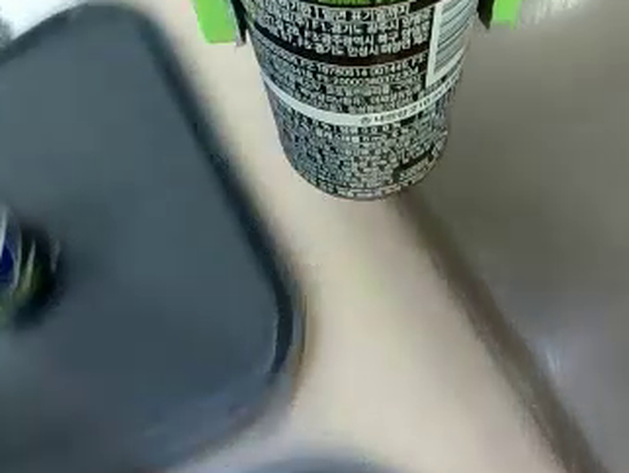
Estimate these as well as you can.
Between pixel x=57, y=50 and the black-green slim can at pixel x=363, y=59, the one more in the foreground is the black-green slim can at pixel x=363, y=59.
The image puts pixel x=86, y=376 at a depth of 30.9 cm.
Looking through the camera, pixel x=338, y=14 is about 11.5 cm away.
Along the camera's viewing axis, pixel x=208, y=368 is 29.9 cm out.
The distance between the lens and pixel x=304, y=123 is 16.1 cm.
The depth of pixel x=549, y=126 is 30.6 cm.
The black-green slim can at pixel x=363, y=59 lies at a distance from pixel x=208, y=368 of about 20.1 cm.
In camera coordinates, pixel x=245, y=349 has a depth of 29.9 cm.
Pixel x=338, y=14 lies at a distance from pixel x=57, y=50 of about 30.8 cm.
